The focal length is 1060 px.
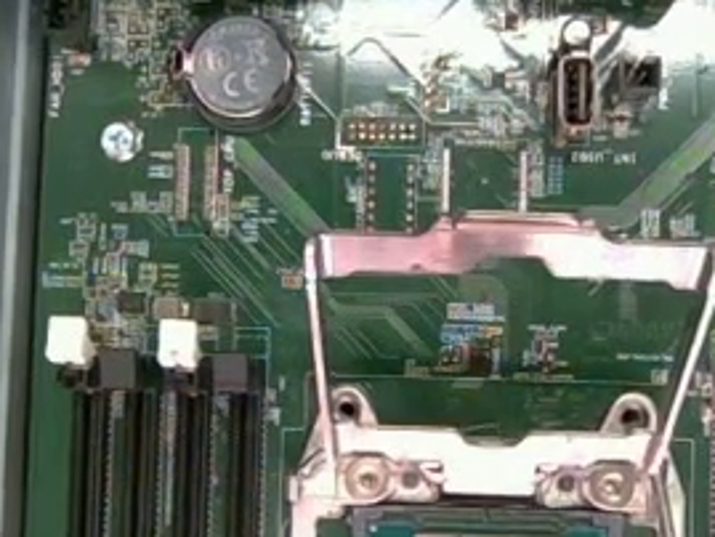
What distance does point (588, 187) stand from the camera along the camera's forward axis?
8.09 inches

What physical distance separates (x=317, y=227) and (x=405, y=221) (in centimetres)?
1.7

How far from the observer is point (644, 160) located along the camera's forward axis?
20.5cm

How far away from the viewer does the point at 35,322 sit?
211 mm

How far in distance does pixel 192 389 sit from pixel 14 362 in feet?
0.122

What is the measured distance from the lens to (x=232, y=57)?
0.207 meters

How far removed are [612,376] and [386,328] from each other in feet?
0.147

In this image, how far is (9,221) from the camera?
207 mm

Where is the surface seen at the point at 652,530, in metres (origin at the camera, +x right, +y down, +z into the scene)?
(0.056, 0.050, 0.197)

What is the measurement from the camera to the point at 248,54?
207 millimetres

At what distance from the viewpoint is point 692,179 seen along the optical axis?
204 mm

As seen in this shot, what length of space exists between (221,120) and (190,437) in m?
0.062

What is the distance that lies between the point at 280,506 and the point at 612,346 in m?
0.071

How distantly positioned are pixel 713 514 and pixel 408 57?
107 mm

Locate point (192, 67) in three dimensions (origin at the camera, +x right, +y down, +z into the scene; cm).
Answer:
(-3.2, -3.9, 20.7)

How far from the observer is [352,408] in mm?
207

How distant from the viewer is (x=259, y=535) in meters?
0.202

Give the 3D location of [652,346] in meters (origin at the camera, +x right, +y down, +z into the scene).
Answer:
(0.057, 0.015, 0.202)
